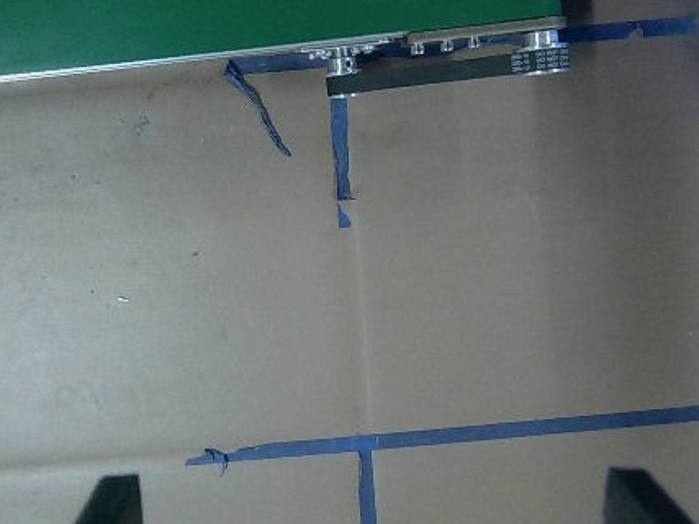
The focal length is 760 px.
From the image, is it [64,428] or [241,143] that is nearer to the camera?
[241,143]

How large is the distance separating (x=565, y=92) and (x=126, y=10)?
0.25 metres

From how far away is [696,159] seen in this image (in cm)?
46.3

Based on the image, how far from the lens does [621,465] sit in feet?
1.64

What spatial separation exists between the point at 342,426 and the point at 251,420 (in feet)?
0.19

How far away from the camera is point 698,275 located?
477mm

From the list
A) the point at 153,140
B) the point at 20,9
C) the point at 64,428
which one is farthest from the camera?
the point at 64,428

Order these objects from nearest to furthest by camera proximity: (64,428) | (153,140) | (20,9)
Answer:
(20,9) < (153,140) < (64,428)

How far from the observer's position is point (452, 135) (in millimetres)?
452

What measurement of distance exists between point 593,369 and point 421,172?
164 mm

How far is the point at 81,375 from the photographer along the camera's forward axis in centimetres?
47.0

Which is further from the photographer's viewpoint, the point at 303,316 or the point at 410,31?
the point at 303,316

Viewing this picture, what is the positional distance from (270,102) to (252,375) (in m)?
0.17

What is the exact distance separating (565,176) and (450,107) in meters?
0.08

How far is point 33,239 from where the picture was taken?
1.481 feet

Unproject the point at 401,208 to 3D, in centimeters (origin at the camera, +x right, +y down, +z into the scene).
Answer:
(3.1, -3.2, 45.9)

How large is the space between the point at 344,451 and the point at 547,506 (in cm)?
13.5

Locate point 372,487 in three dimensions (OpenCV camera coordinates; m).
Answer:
(0.014, 0.142, 0.493)

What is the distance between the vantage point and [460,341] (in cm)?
47.8

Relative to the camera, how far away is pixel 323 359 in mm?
475

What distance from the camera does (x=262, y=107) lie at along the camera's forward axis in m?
0.44

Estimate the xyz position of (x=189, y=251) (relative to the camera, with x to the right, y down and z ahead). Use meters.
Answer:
(-0.097, -0.006, 0.458)

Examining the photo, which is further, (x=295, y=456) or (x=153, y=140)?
(x=295, y=456)
